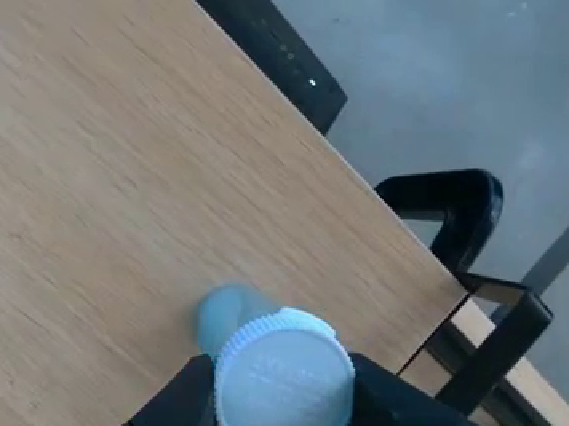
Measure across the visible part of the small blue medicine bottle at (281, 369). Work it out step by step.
Real size ≈ 2.4 cm
Endpoints: (214, 387), (347, 352)
Size in pixels = √((347 − 214)² + (387 − 352)²) = 138 px
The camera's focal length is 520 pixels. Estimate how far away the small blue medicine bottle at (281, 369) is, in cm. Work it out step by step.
Depth = focal length × real size ÷ size in pixels = 520 × 2.4 ÷ 138 = 9.0 cm
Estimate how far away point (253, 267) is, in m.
0.150
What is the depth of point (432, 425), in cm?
7.3
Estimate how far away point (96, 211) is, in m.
0.139
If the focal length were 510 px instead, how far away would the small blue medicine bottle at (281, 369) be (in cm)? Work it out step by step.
Depth = focal length × real size ÷ size in pixels = 510 × 2.4 ÷ 138 = 8.9 cm
